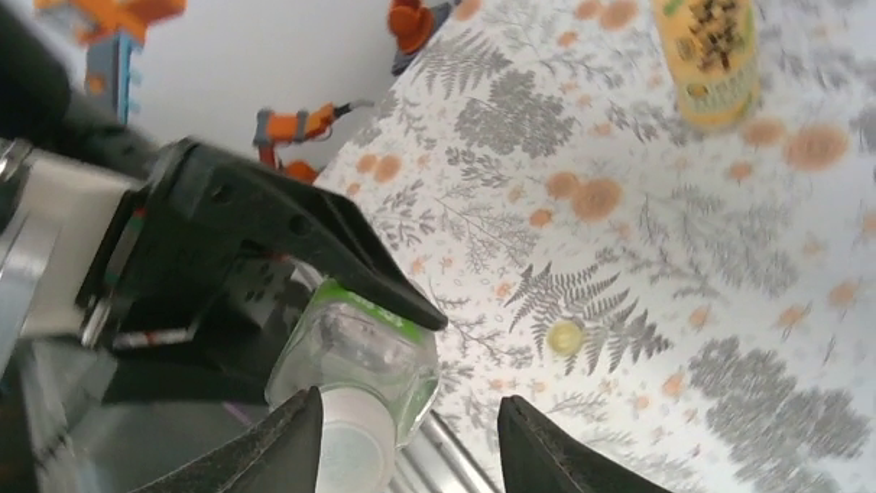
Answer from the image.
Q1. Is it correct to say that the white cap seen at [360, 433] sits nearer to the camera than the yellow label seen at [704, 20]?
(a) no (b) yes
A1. b

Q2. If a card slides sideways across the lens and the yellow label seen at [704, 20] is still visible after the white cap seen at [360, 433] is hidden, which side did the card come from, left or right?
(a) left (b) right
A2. a

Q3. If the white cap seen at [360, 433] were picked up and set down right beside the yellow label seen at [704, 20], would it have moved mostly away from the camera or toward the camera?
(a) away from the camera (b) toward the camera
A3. a

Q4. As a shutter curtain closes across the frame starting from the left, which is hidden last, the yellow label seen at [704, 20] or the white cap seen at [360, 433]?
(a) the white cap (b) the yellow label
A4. b

